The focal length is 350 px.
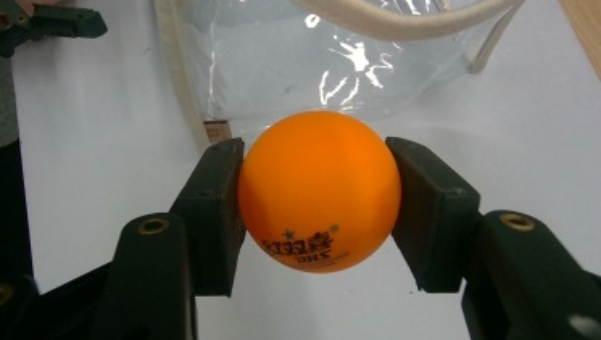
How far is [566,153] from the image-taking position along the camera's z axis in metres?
0.28

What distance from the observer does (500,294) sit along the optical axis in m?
0.07

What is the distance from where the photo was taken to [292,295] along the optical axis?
26.7 centimetres

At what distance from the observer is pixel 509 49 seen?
303mm

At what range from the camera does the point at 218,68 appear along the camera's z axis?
0.31m

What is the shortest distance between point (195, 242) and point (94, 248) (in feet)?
0.83

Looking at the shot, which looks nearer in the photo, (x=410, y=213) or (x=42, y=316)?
(x=42, y=316)

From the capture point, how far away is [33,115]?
0.31 meters

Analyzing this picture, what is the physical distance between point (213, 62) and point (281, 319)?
0.22 m

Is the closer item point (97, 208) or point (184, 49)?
point (184, 49)

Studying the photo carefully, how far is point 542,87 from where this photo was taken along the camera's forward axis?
0.29 metres

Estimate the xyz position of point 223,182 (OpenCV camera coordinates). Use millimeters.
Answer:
(-19, 3, 83)

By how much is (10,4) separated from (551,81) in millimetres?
407

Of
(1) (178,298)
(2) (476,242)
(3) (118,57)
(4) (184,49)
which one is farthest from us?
(3) (118,57)

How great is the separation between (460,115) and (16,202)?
1.614 feet

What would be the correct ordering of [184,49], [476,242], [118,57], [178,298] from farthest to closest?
[118,57] → [184,49] → [476,242] → [178,298]

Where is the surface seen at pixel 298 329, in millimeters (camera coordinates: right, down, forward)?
(-1, 121, 262)

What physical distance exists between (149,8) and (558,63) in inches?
14.31

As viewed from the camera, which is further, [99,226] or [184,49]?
[99,226]

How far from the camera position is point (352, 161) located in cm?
8.6

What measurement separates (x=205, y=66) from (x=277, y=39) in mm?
69

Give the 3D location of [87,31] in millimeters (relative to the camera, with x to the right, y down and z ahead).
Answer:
(-150, -98, 241)

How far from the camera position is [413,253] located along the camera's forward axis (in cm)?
8.9
